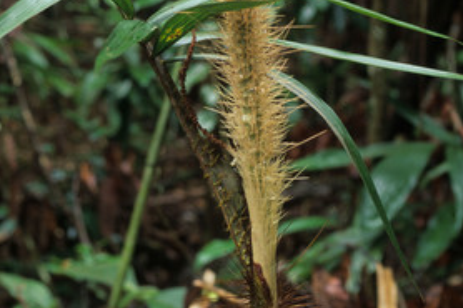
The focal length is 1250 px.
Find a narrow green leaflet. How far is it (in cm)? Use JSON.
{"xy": [348, 150], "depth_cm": 109.6}
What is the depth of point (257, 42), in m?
1.14
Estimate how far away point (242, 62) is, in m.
1.14
